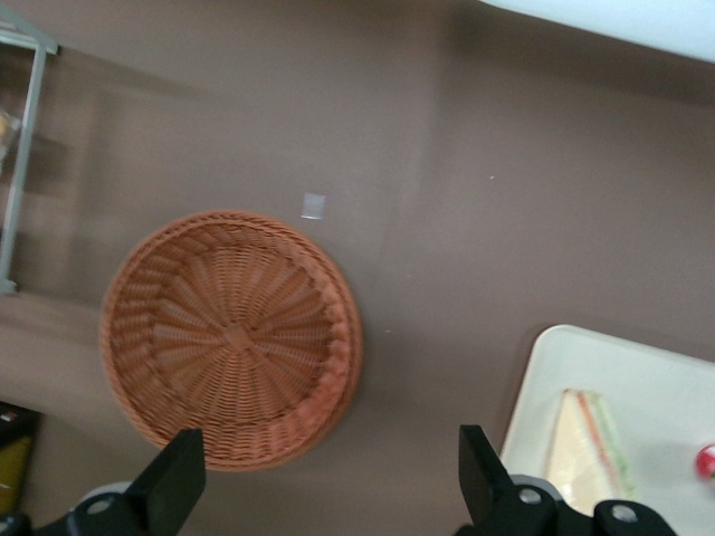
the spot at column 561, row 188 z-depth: 0.52 metres
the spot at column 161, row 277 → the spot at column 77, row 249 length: 0.13 metres
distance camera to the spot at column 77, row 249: 0.54 metres
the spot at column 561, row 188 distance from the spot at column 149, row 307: 0.51 metres
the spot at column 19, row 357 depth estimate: 0.55 metres
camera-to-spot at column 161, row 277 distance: 0.51 metres
